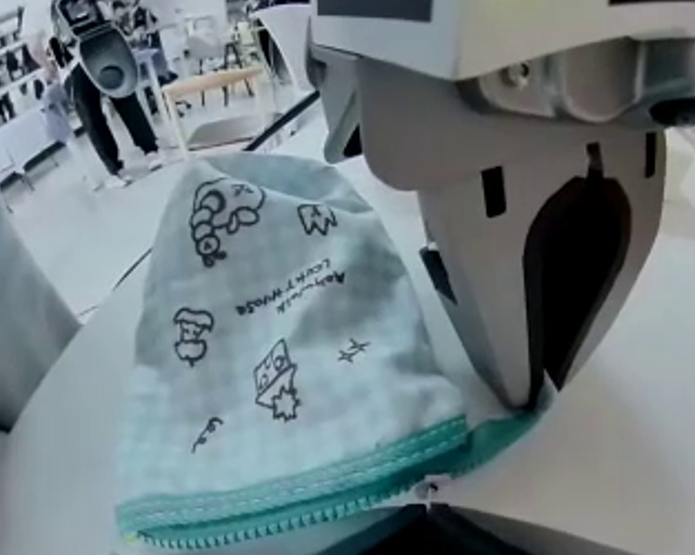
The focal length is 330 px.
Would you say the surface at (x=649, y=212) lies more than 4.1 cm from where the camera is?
yes
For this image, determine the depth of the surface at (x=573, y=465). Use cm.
Its depth is about 10.6 cm.
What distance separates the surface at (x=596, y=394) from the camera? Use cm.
Maybe 12.8 cm.
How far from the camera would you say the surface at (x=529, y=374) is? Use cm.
Roughly 11.6 cm.
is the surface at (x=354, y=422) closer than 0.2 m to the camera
yes
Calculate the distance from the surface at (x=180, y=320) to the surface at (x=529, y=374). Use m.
Straight line: 0.152 m.
